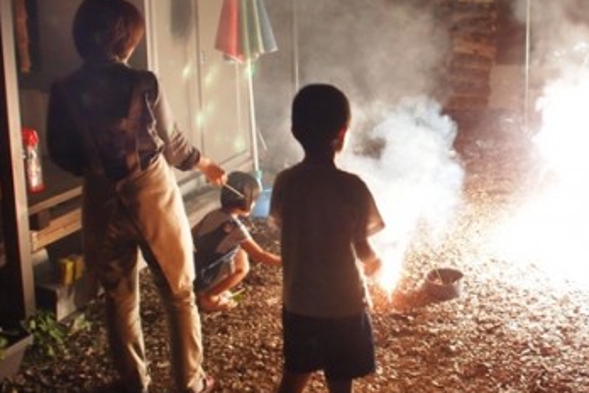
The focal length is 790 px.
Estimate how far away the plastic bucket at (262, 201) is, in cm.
754.7
